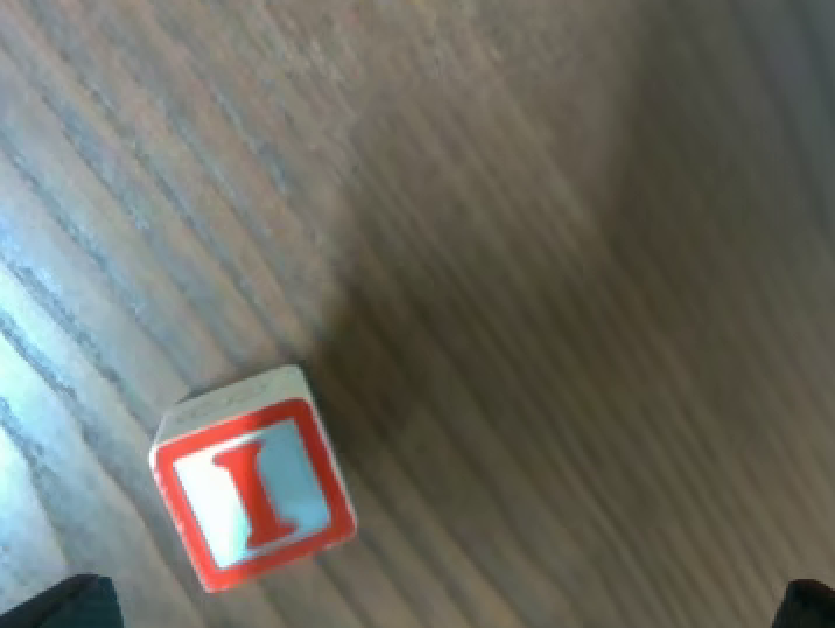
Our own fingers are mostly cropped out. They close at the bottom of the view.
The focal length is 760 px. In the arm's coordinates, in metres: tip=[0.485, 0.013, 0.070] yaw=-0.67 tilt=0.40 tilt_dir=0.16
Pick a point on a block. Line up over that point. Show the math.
Block: at (250, 482)
Going straight down, the gripper lands at: (339, 445)
Offset right in the image ~ -0.020 m
Offset up in the image ~ 0.003 m
Image right, in the arm's axes = (cos(yaw), sin(yaw)) = (cos(-0.67), sin(-0.67)) = (0.784, -0.621)
Image up, in the arm's axes = (-sin(yaw), cos(yaw)) = (0.621, 0.784)
Move = offset right * image right + offset up * image up = -0.020 * (0.784, -0.621) + 0.003 * (0.621, 0.784) = (-0.014, 0.015) m
Goal = tip + move = (0.485, 0.013) + (-0.014, 0.015) = (0.471, 0.028) m
Length of the move = sqrt((-0.014)**2 + 0.015**2) = 0.021 m
Already lined up (within 0.02 m)? 0.021 >= 0.02, so no
